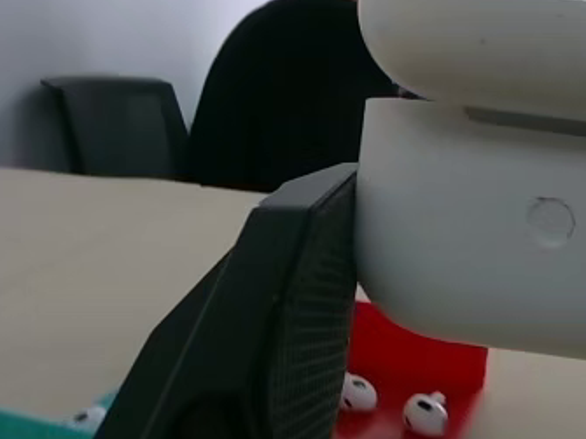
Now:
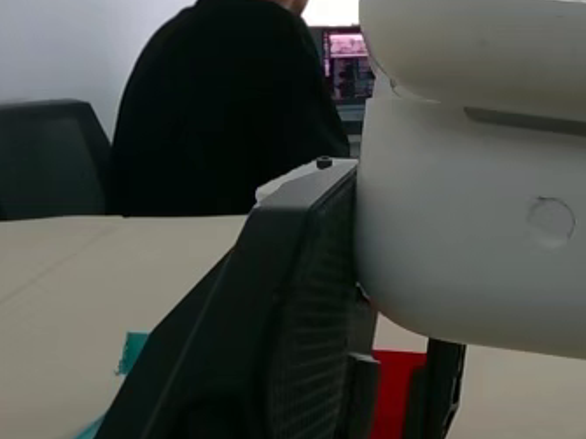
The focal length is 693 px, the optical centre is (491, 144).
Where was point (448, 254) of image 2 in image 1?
moved
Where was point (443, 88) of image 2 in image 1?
on the gripper
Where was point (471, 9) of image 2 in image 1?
moved
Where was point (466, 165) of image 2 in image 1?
moved
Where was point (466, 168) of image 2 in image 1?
moved
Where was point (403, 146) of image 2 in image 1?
moved
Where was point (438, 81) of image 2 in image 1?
on the gripper
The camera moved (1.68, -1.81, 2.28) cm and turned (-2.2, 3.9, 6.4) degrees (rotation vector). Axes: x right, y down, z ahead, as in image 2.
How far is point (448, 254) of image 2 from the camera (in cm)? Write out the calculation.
In image 1: it moved, so can't triangulate
Depth by eye ~ 8.5 cm
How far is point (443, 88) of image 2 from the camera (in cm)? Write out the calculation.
In image 1: it moves with the camera, so can't triangulate
Depth by eye ~ 8.1 cm
